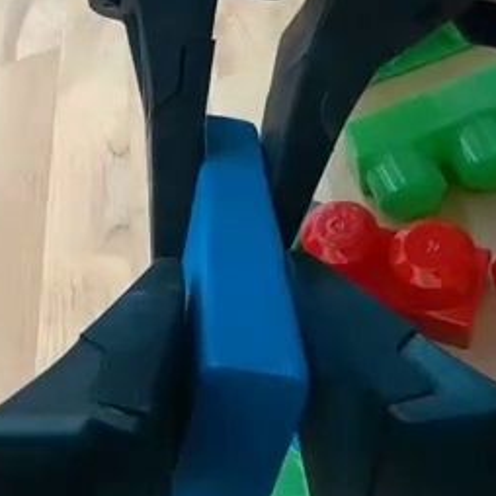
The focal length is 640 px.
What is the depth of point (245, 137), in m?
0.144
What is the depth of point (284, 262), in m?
0.101
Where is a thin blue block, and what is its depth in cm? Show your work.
Pixel: (233, 317)
Endpoints: (190, 317), (295, 323)
Size in pixels = sqrt((295 - 190)^2 + (323 - 317)^2) = 105 px
Real size: about 1.4 cm
Distance = focal length * real size / size in pixels = 640 * 1.4 / 105 = 8.5 cm
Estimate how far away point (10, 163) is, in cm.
36.4
